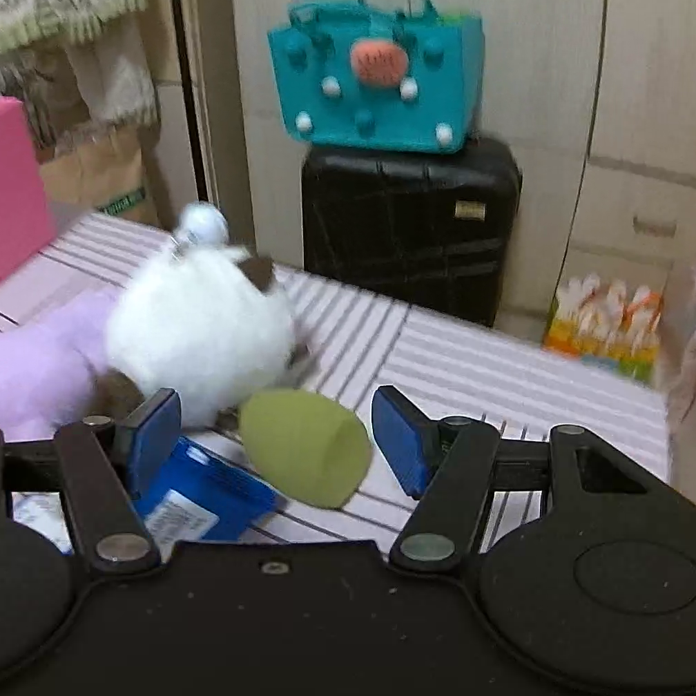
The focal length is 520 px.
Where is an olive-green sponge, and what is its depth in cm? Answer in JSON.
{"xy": [302, 442], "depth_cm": 17.7}
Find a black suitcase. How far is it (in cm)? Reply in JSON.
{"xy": [406, 226], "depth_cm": 79.6}
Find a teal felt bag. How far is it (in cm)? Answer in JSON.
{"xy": [360, 74], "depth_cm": 69.9}
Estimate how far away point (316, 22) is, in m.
0.695
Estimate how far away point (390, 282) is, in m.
0.864
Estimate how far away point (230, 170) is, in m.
1.251
